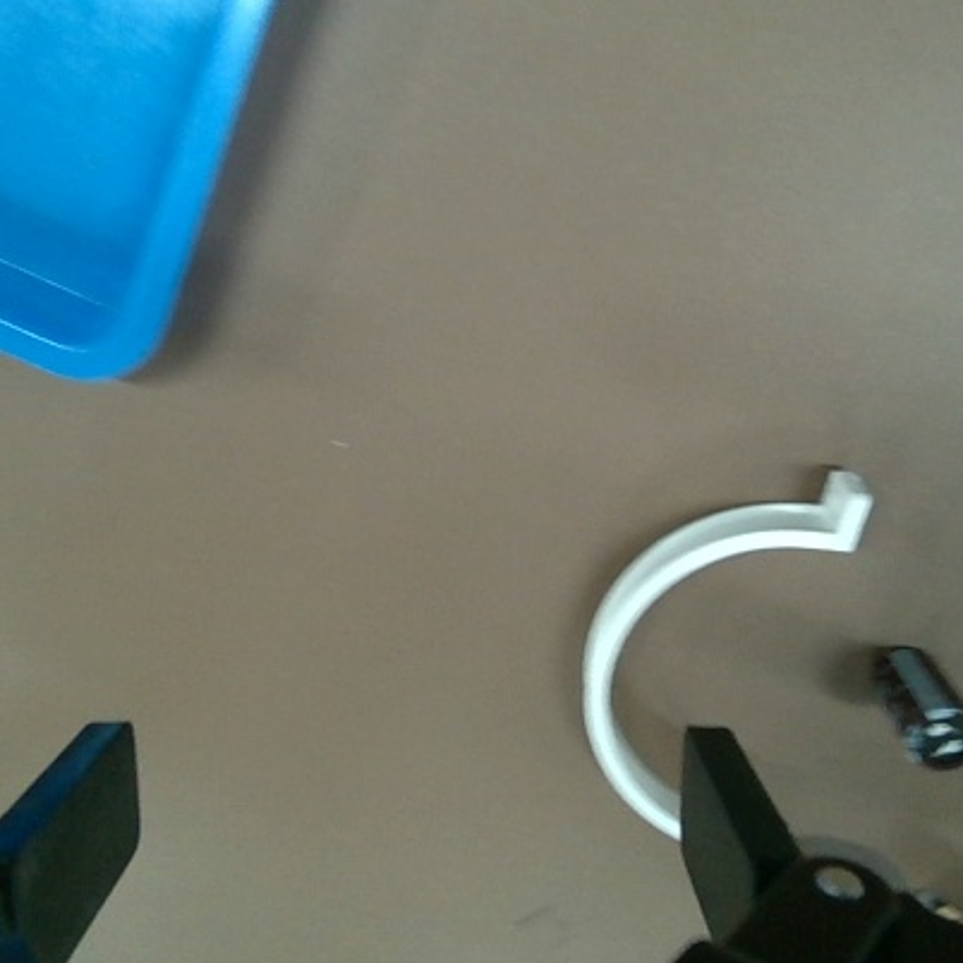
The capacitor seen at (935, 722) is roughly 1 inch across.
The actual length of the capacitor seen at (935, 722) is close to 2 inches.
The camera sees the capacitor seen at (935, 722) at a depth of 14 inches.
